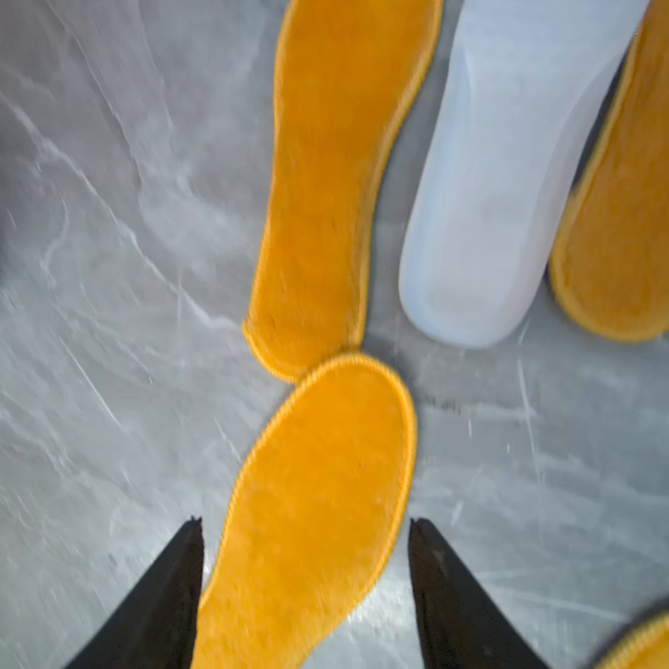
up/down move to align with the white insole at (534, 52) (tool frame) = Up by 116 millimetres
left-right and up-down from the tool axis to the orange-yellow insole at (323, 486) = Right by 7 millimetres / down by 60 millimetres
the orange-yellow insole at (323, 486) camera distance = 184 millimetres
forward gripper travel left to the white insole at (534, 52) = 139 millimetres
